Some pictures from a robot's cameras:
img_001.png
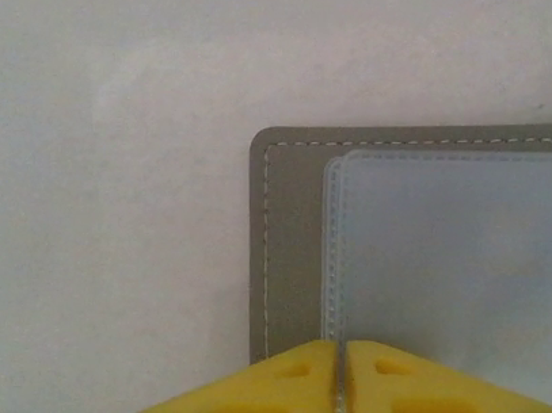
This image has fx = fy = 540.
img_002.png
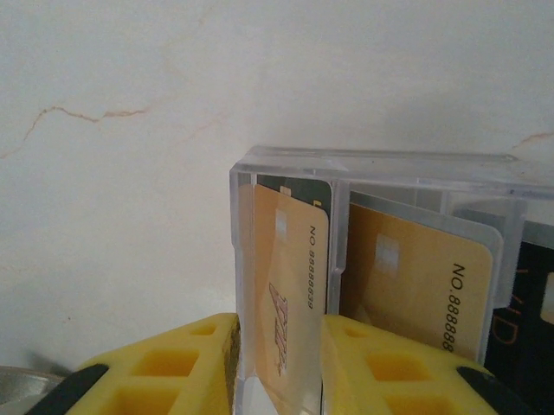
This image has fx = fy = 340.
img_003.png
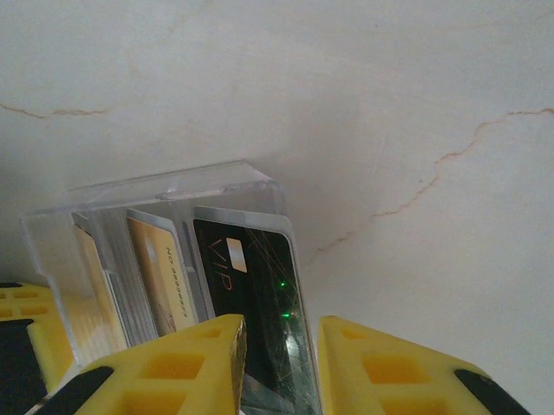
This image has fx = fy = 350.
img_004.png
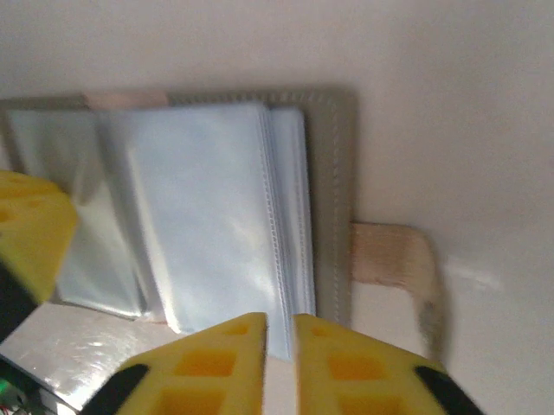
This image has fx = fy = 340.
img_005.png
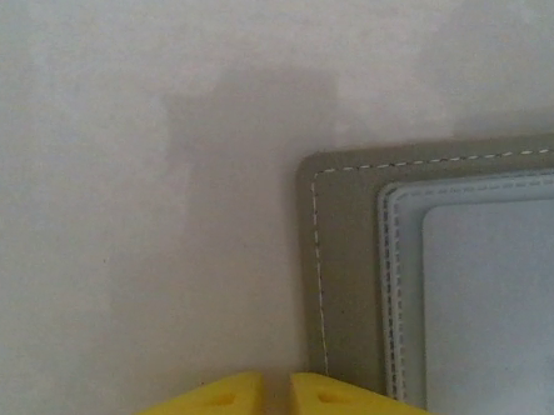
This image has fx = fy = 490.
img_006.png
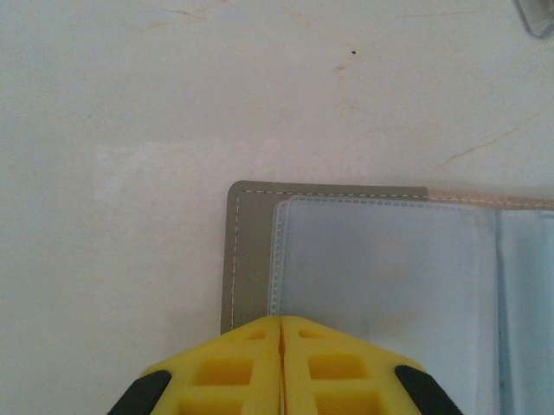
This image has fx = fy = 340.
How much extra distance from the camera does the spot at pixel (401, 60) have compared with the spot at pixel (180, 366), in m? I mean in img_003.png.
0.064 m

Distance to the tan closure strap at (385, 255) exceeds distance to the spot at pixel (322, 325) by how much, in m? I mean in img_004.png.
0.022 m

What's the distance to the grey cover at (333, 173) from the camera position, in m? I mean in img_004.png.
0.101 m

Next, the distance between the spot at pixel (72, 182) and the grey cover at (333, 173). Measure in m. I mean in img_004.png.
0.116 m

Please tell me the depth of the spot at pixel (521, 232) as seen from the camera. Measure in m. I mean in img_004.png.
0.088 m

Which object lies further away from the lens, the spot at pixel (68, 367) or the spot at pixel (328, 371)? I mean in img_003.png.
the spot at pixel (68, 367)

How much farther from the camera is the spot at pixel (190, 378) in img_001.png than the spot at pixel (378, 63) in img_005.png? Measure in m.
0.023 m

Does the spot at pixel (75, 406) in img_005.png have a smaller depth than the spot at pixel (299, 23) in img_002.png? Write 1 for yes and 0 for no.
1

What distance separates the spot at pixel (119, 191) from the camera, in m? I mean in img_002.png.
0.172 m

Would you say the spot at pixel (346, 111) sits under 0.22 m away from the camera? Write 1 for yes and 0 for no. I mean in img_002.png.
1

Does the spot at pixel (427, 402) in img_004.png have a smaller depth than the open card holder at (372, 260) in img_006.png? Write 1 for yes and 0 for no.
1

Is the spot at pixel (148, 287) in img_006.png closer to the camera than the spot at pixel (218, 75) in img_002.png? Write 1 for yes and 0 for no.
1

